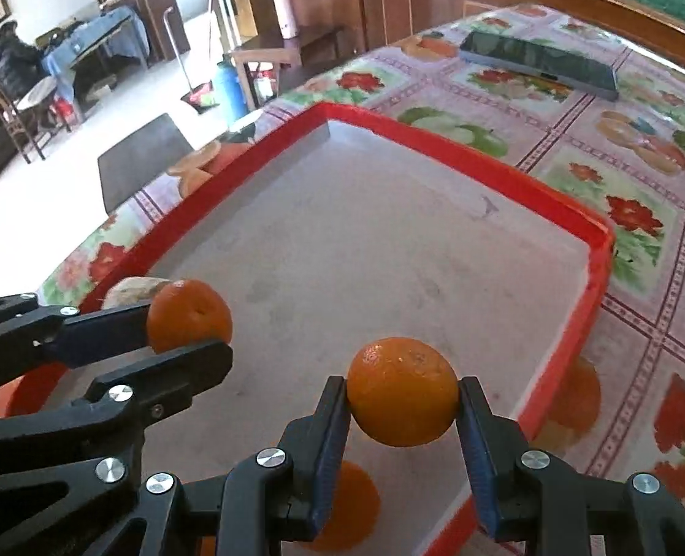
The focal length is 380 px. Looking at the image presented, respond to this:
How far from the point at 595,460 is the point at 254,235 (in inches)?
8.24

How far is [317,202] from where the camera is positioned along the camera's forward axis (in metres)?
0.221

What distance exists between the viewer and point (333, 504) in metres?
0.107

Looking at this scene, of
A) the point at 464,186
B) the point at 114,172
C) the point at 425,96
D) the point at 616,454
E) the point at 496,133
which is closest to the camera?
the point at 616,454

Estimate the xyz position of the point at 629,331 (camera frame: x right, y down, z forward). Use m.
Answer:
(0.141, 0.026, 0.146)

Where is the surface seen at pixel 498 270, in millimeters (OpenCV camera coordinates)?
(77, -4, 177)

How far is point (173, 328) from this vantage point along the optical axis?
12.9cm

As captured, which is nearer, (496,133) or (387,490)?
(387,490)

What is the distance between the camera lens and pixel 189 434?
6.04 inches

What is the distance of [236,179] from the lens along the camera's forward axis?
22.2cm

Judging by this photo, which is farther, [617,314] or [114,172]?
[114,172]

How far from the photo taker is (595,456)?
0.391ft

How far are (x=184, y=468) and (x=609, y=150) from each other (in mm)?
338

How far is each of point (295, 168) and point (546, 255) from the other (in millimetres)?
165

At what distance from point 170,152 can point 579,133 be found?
0.876 m

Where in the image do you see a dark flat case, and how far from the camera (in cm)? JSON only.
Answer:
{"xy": [535, 56], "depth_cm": 29.8}

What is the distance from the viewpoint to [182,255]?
0.696ft

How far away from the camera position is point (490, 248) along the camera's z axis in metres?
0.184
